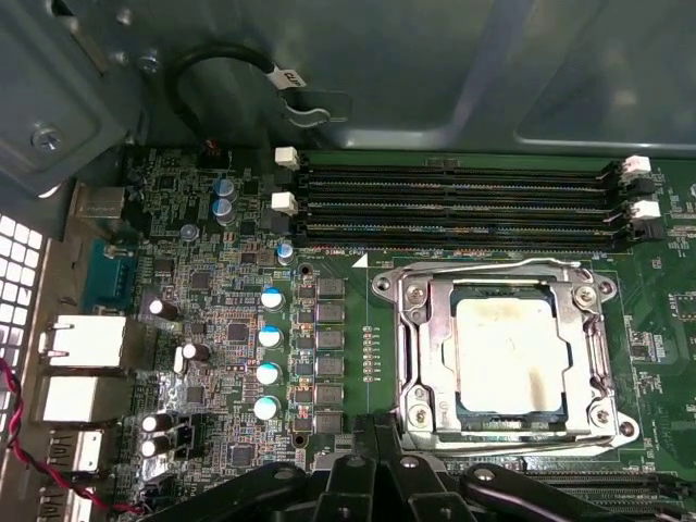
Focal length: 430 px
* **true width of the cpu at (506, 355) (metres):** 0.045
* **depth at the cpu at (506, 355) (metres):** 0.165
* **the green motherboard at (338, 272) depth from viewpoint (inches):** 7.1
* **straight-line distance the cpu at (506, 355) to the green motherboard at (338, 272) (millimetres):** 74
